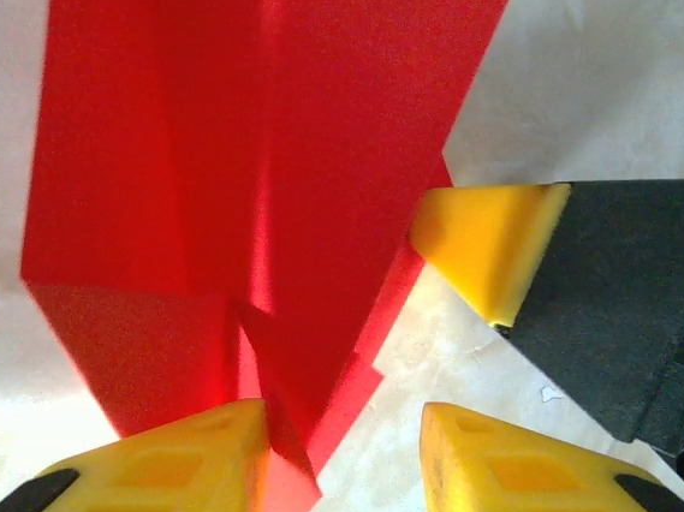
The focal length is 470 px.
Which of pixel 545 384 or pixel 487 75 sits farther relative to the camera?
pixel 545 384

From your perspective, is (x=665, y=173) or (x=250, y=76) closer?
(x=250, y=76)

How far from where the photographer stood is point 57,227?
0.094 metres

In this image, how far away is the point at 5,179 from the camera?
8.9cm

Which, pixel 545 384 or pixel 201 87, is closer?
pixel 201 87

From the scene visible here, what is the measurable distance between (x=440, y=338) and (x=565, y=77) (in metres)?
0.099

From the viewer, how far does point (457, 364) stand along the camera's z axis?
16.6 centimetres

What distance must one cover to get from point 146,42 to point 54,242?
44 millimetres

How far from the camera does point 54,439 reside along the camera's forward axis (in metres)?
0.105

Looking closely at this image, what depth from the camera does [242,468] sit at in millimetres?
72

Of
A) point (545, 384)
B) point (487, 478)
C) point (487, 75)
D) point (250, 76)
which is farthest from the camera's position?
point (545, 384)

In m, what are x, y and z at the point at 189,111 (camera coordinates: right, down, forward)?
(-0.031, -0.030, 0.096)

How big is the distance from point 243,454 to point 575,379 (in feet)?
0.222

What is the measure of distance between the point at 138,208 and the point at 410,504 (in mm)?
140

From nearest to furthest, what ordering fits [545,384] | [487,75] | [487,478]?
[487,478]
[487,75]
[545,384]

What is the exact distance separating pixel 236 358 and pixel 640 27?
7.29 inches

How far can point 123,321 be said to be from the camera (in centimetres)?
10.5

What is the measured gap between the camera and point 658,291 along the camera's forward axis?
3.63 inches

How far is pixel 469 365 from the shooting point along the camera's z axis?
169 mm

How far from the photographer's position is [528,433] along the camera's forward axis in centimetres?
7.5

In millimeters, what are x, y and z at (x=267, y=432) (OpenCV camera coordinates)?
(-14, 33, 90)

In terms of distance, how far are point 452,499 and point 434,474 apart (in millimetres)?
12

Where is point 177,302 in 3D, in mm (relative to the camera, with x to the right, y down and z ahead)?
(-38, 11, 110)
